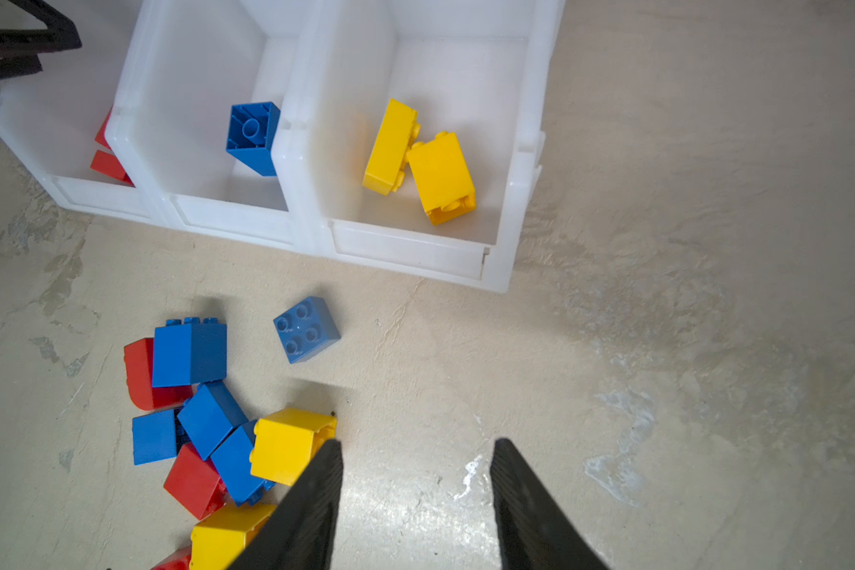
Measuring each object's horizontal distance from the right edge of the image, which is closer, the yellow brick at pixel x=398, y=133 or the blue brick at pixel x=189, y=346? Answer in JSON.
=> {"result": "the yellow brick"}
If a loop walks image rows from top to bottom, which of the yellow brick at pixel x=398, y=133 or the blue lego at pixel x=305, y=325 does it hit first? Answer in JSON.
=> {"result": "the yellow brick"}
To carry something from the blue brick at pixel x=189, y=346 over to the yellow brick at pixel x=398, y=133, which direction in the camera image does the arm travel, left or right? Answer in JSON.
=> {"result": "right"}
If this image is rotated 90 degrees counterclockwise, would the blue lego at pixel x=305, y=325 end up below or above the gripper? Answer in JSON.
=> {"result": "below"}
